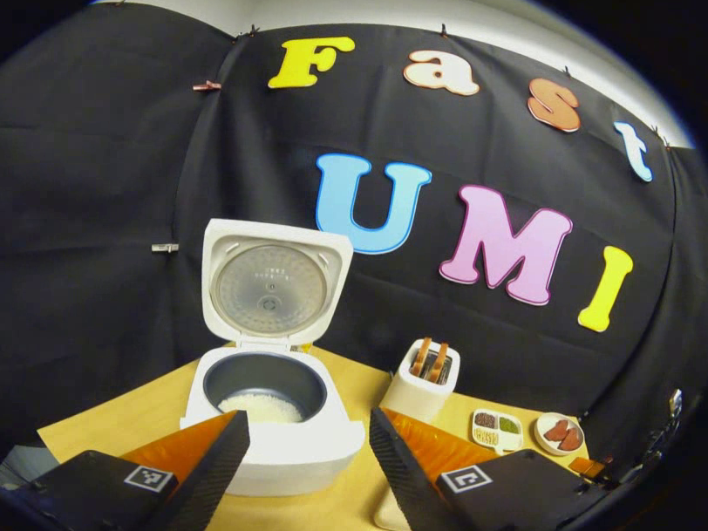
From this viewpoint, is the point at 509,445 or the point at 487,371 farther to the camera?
the point at 487,371

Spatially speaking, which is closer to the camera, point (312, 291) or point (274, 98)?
point (312, 291)

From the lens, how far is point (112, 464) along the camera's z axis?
4.3 cm

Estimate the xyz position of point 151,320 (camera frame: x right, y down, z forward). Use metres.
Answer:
(-0.752, 0.223, 0.823)

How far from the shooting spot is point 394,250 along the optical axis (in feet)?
2.611

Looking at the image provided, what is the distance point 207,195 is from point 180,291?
0.427 m

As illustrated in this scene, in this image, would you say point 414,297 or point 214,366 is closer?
point 214,366

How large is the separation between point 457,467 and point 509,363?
2.708ft

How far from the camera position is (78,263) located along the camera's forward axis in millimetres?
534

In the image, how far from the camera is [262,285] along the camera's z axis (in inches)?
18.07

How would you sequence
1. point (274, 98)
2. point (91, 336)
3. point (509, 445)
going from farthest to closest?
point (274, 98) > point (91, 336) > point (509, 445)

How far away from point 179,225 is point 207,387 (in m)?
0.762

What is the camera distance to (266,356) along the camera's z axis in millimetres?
478

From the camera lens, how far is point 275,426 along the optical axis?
26.7 cm

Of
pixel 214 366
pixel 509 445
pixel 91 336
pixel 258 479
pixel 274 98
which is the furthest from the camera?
pixel 274 98

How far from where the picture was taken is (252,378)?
47.7 centimetres

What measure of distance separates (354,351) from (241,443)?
2.551 ft

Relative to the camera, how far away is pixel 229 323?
0.466 meters

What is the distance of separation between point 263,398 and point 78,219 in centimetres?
78.9

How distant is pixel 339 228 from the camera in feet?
2.710

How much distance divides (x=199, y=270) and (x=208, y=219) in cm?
22.5

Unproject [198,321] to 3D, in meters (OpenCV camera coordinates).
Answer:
(-0.601, 0.242, 0.942)

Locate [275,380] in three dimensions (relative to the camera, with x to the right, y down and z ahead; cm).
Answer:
(-15.1, 25.9, 49.3)
